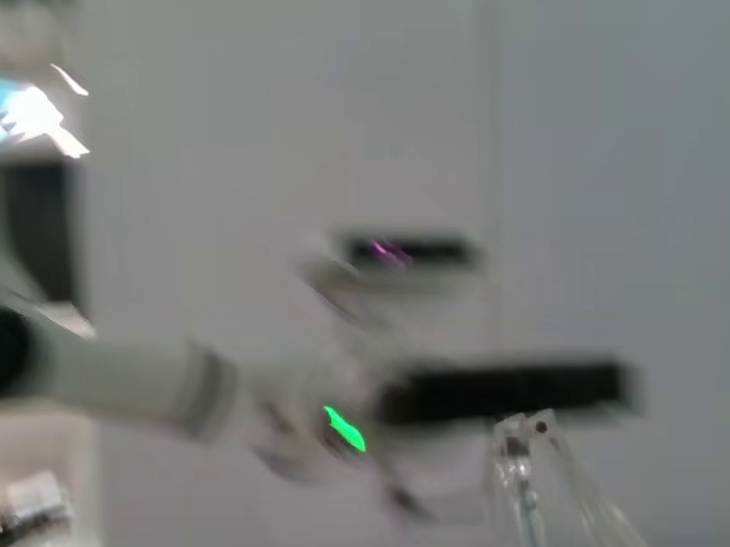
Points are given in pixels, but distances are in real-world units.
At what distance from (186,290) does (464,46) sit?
35.5 cm

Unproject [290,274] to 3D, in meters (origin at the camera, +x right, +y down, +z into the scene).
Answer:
(-0.073, 0.001, 0.819)

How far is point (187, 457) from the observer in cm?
84.7

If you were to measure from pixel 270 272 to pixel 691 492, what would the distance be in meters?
0.456

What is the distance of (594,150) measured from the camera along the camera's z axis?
784 mm

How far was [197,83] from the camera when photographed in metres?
0.815

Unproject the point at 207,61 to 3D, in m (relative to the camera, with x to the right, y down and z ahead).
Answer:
(-0.152, -0.204, 0.813)

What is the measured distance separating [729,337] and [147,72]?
0.607m

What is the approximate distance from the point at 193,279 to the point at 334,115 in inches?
8.31

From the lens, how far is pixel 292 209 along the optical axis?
2.673 ft

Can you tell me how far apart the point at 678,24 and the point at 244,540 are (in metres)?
0.647

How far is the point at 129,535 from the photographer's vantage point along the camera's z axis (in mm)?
855

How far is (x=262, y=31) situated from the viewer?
0.807 metres

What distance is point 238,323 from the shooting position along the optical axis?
32.50 inches

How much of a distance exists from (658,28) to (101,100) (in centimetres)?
52.9

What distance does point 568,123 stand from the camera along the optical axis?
0.784 metres

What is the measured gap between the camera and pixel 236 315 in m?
0.825

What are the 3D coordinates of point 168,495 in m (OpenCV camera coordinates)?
(-0.199, 0.224, 0.850)
